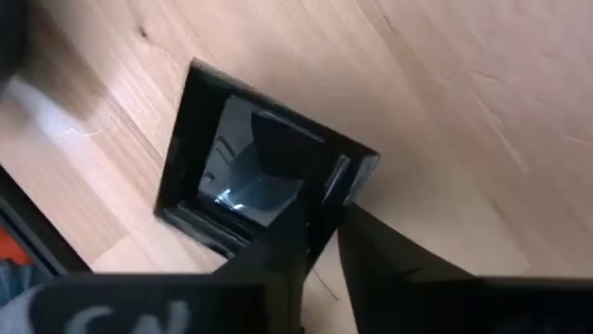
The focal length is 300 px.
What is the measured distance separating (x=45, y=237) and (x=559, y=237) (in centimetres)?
23.0

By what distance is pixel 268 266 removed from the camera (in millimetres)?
61

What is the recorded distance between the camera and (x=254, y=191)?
0.11m

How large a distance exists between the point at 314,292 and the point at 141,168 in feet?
0.29

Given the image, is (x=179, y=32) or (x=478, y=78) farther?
(x=179, y=32)

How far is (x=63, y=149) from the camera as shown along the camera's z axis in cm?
13.9

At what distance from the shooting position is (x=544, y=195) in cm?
8.6

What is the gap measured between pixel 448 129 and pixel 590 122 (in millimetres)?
33

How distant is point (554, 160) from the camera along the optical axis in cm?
8.3

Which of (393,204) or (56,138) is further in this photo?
(56,138)

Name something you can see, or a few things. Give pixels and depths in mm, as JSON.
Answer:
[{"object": "square plate", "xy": [250, 167], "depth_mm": 105}]

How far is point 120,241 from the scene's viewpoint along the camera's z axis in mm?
148

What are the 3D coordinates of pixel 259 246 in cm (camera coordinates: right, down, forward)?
(-0.8, 1.9, 6.9)

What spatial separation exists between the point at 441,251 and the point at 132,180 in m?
0.13

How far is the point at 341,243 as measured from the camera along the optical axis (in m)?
0.10

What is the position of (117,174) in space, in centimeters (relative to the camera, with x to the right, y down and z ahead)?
(-7.9, 0.5, 13.4)

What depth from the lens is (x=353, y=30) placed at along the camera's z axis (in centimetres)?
8.8

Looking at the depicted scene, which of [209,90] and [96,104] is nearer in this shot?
[209,90]
